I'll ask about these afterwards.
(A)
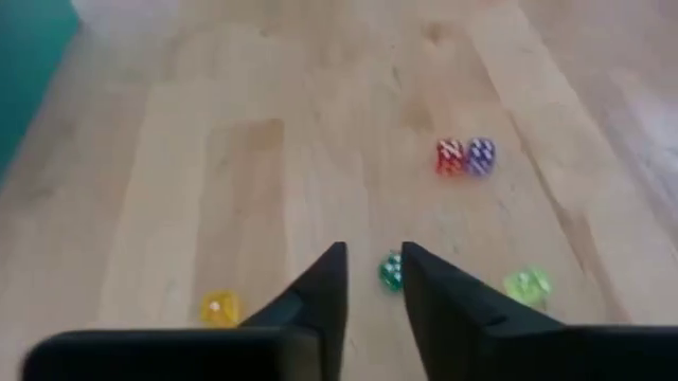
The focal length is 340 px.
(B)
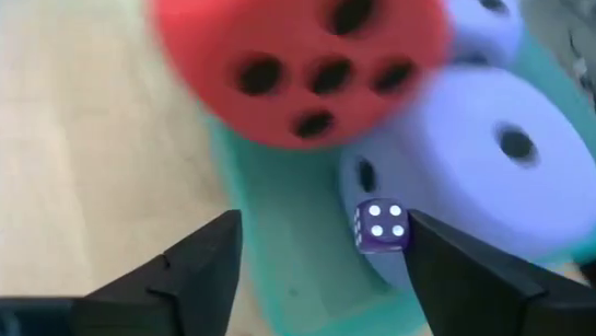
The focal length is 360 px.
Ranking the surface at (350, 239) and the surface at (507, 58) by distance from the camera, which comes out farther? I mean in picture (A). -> surface at (507, 58)
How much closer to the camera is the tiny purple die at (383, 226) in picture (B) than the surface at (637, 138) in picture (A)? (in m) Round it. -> 0.09
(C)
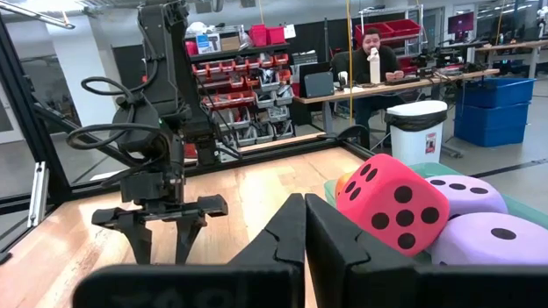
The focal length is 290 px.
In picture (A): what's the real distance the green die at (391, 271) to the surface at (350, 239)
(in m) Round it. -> 0.03
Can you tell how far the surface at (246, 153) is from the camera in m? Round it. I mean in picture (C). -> 0.79
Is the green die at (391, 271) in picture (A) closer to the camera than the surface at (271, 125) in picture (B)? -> Nope.
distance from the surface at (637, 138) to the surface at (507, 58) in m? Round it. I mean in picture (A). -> 0.09
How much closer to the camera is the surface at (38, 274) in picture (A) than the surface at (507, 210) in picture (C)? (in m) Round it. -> 0.12
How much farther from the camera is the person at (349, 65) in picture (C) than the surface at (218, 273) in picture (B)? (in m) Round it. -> 2.47
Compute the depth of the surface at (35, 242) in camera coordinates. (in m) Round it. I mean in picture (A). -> 0.19
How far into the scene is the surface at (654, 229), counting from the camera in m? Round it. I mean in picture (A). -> 0.17
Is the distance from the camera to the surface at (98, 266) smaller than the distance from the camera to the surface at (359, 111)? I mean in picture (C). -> Yep.
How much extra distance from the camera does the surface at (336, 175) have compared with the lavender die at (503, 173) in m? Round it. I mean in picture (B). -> 0.08
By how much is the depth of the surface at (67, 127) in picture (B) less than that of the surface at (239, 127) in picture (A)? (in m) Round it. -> 0.03
